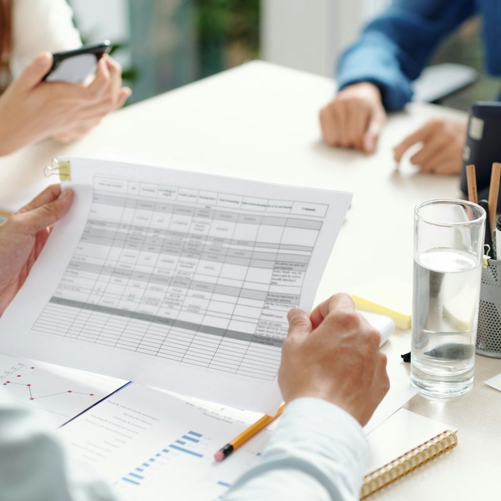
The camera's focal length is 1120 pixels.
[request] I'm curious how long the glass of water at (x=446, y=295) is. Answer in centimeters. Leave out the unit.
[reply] 14.8
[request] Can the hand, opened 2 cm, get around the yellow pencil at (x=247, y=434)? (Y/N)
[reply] Y.
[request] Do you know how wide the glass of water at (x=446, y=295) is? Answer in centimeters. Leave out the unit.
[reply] 4.8
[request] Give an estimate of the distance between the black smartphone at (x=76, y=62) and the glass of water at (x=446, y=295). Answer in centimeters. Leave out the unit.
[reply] 61.3
